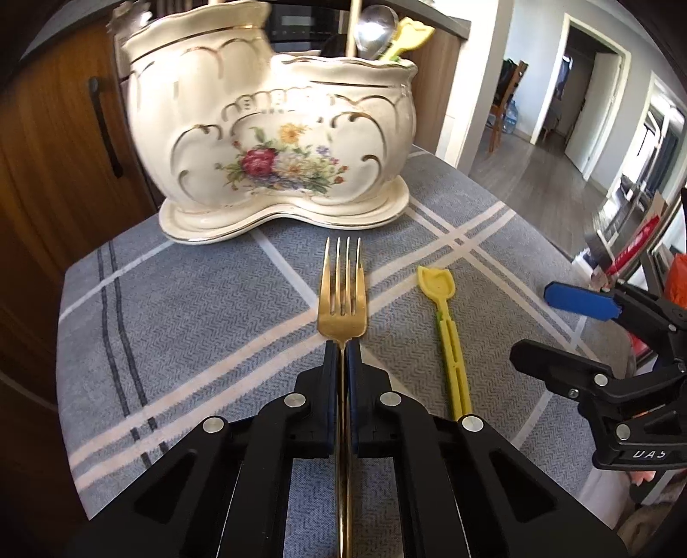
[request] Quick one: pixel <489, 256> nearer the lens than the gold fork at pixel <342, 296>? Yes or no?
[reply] No
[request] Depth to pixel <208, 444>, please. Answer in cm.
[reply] 5.5
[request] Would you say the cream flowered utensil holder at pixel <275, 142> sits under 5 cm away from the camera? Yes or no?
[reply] No
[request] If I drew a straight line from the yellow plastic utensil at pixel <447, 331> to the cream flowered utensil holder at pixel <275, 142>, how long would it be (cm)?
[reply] 13.4
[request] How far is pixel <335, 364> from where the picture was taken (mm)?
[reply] 102
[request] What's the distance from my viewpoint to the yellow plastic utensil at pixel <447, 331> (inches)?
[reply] 5.3
